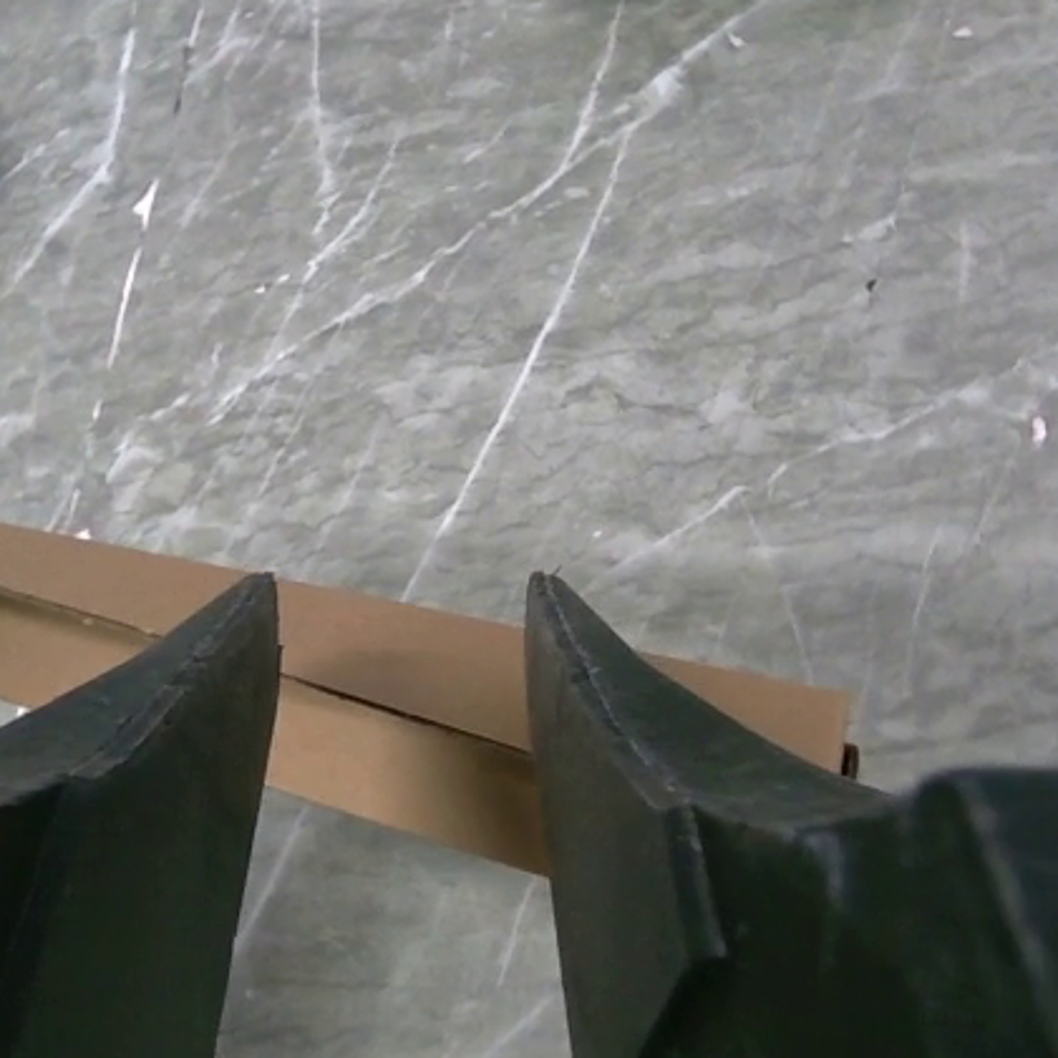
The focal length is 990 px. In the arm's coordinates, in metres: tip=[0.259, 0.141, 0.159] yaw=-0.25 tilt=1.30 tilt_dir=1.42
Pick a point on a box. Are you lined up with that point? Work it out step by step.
Box: pixel (401, 716)
Spot straight below the gripper: (455, 639)
Error right in the image ≈ -0.008 m
Error up in the image ≈ -0.013 m
Image right, in the arm's axes = (cos(yaw), sin(yaw)) = (cos(-0.25), sin(-0.25)) = (0.969, -0.247)
Image up, in the arm's axes = (-sin(yaw), cos(yaw)) = (0.247, 0.969)
Move = error right * image right + error up * image up = -0.008 * (0.969, -0.247) + (-0.013) * (0.247, 0.969) = (-0.011, -0.011) m
Goal = tip + move = (0.259, 0.141) + (-0.011, -0.011) = (0.248, 0.130) m
Length of the move = sqrt((-0.011)^2 + (-0.011)^2) = 0.016 m
Lined up (within 0.02 m)? 0.016 < 0.02, so yes
